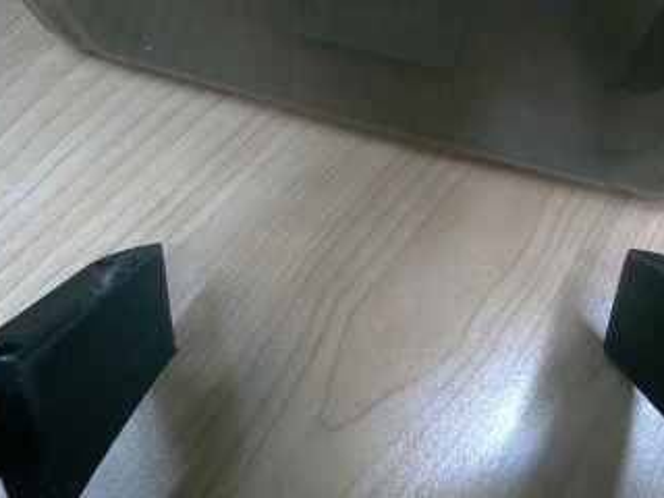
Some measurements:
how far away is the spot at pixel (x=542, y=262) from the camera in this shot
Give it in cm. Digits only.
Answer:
10.3
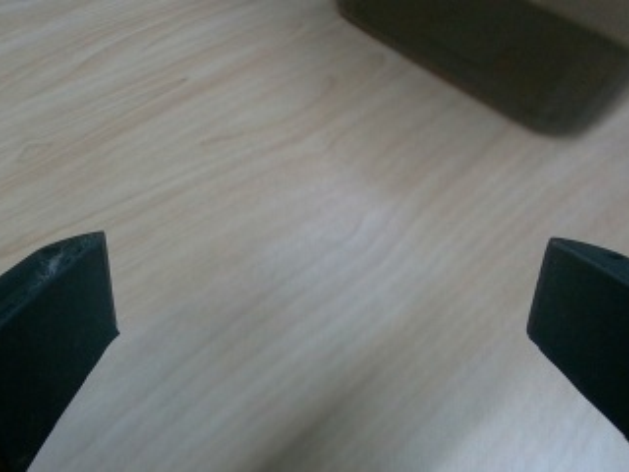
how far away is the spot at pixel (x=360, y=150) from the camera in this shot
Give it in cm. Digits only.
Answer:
24.1
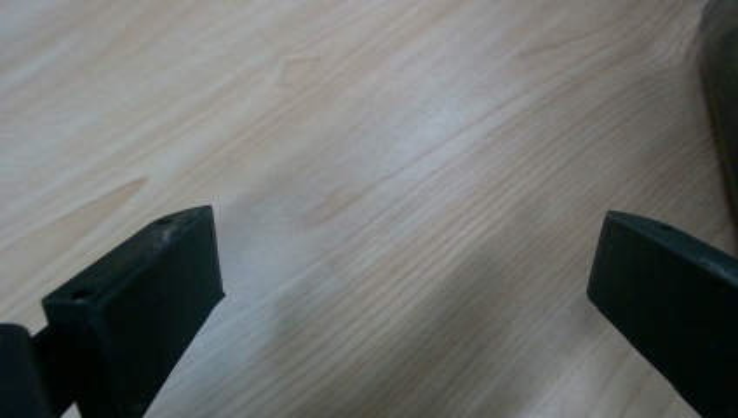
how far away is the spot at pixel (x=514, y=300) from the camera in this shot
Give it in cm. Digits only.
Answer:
12.5
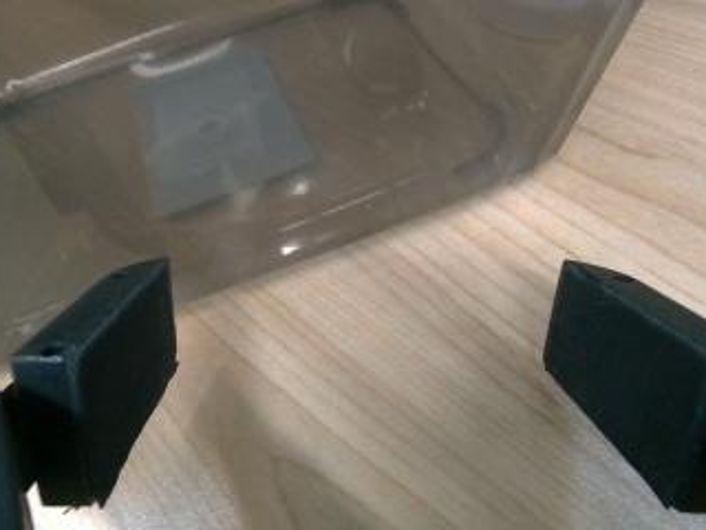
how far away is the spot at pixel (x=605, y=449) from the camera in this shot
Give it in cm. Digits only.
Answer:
10.1
